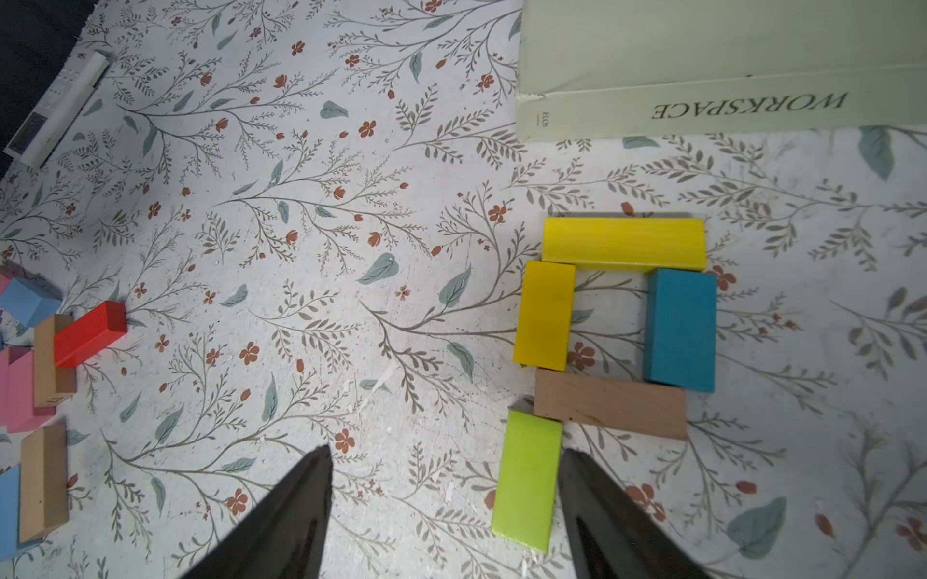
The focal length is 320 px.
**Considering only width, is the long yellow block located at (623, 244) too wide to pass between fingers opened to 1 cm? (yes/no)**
yes

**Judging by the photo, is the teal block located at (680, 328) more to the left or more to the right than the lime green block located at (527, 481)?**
right

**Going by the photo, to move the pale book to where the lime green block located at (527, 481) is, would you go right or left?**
left

